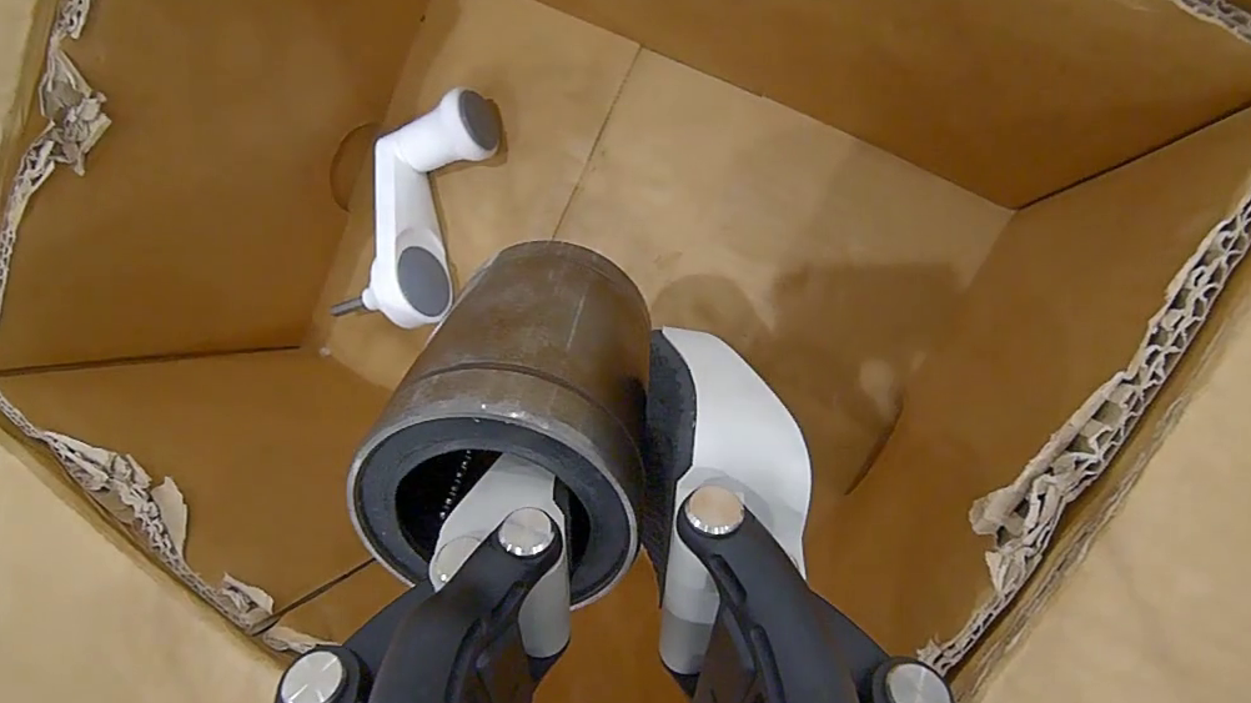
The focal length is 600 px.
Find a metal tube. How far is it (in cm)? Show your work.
Pixel: (520, 351)
Edges: (390, 399), (644, 436)
Size in pixels = sqrt((644 - 390)**2 + (436 - 399)**2) = 257 px
Physical size ~ 4.4 cm
Depth = focal length * physical size / size in pixels = 600 * 4.4 / 257 = 10.3 cm
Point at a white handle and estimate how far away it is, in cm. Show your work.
Pixel: (407, 210)
Edges: (386, 316), (453, 89)
Size in pixels = sqrt((453 - 386)**2 + (316 - 89)**2) = 237 px
Physical size ~ 10.7 cm
Depth = focal length * physical size / size in pixels = 600 * 10.7 / 237 = 27.1 cm
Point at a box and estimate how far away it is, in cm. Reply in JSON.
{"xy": [996, 98], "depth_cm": 15.7}
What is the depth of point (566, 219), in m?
0.29
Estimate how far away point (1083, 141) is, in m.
0.15
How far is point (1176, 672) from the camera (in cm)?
10.1
